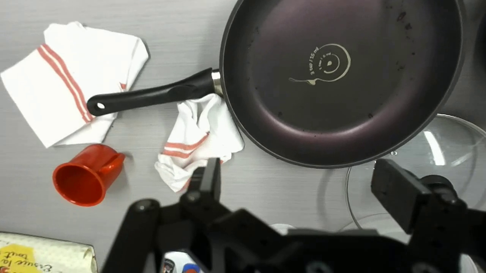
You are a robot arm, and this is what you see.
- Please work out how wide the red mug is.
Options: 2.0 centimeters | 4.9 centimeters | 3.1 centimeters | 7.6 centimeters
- 7.6 centimeters
